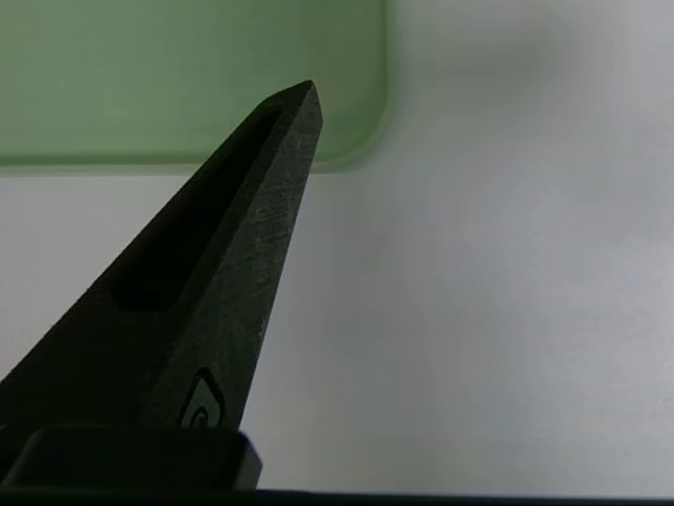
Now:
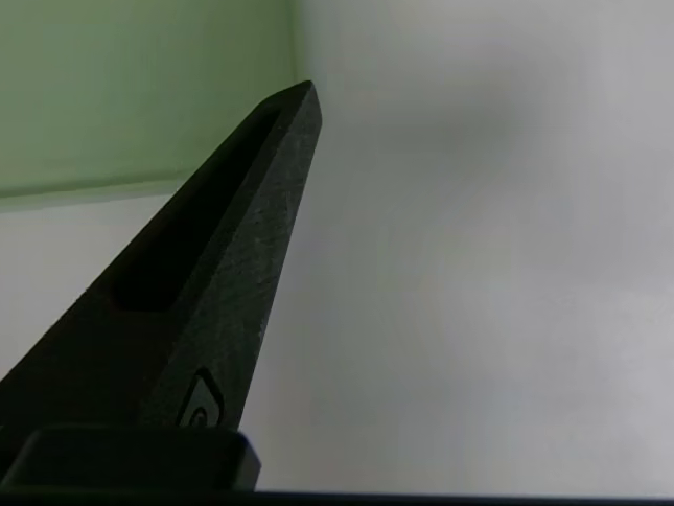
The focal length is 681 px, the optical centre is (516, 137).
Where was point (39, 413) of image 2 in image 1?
on the gripper
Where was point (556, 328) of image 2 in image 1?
[627, 345]
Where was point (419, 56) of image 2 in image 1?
[512, 55]
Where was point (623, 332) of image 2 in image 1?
out of view
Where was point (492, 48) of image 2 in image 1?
[588, 53]
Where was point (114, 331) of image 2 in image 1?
on the gripper
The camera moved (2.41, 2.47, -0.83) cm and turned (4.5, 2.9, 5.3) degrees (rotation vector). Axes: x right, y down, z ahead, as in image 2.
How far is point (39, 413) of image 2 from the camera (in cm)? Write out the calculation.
In image 1: it moves with the camera, so can't triangulate
Estimated depth ≈ 6.1 cm
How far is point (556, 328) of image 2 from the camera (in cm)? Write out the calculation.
In image 1: (627, 345)
Lens distortion: small
Corrected for the turn = (627, 345) rotated by (-4.5, -2.9, -5.3) degrees = (616, 393)
Parallax in y = 393 - 328 = 65 px
Pixels from centre = 393 - 137 = 256 px
Depth = (focal length · move down - pixels from centre · move ahead) / parallax = (681 · 2.47 - 256 · (-0.83)) / 65 = (1682.07 - (-212.48)) / 65 = 1894.55 / 65 = 29.1 cm
